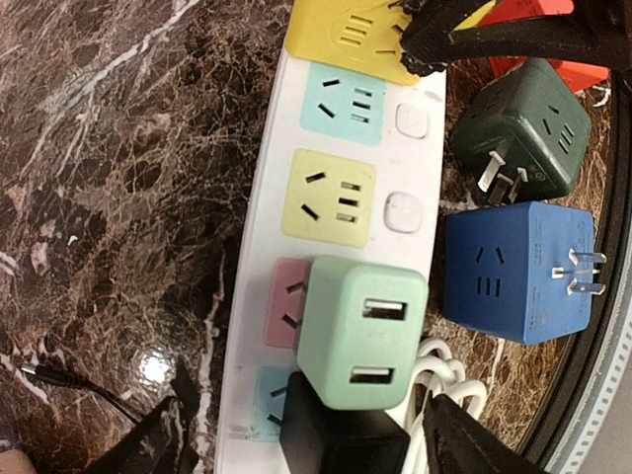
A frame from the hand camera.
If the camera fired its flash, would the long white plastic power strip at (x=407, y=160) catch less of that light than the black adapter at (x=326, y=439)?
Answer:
Yes.
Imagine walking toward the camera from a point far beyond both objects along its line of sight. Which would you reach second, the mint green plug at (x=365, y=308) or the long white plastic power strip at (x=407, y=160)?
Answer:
The mint green plug.
